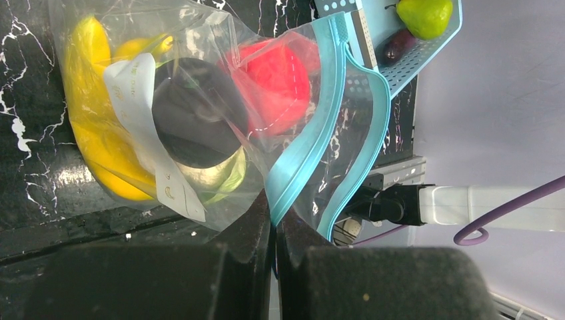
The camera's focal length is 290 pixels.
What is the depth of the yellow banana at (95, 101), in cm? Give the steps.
Real size ≈ 14.7 cm
Edge pixels: (72, 33), (129, 199)
Apparent size = √((129 - 72)² + (199 - 33)²) = 176 px
Depth = focal length × real size / apparent size = 290 × 14.7 / 176 = 24.2 cm
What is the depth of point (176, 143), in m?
0.19
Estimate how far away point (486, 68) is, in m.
0.59
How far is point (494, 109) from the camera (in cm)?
58.8
